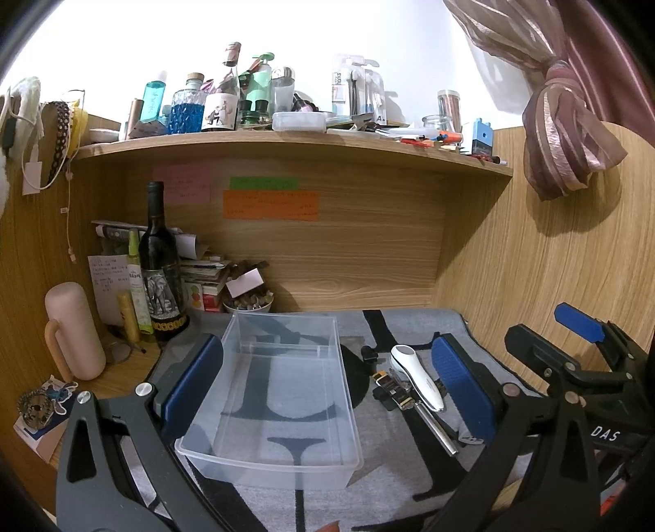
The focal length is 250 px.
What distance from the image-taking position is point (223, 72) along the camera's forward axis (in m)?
0.28

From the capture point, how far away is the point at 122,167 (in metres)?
0.39

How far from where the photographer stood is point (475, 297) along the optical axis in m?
0.46

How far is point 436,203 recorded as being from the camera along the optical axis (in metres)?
0.56

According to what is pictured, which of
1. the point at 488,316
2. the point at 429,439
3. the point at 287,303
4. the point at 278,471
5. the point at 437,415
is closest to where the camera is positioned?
the point at 278,471

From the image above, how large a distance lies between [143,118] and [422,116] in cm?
61.3

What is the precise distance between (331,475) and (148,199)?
42.1cm

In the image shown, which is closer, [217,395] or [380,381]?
[217,395]

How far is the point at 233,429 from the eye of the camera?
241 millimetres

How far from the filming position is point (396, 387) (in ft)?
1.06

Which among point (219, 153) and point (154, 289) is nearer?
point (154, 289)

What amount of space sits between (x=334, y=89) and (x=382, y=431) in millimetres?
586

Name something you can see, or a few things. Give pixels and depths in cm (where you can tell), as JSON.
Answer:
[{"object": "small bowl", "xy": [247, 305]}, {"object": "wine bottle", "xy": [157, 266], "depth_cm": 32.2}, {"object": "cluttered shelf", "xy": [286, 141], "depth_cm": 28.4}, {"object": "empty clear plastic bin", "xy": [274, 393]}, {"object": "pink flask", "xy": [73, 332]}]

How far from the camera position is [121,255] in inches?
14.04

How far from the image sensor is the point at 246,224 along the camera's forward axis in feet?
1.69

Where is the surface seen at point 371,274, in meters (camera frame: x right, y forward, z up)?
(0.106, 0.594, -0.024)

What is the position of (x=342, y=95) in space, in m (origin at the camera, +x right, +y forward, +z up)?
(0.030, 0.424, 0.339)

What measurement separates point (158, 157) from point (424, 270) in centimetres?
65.2
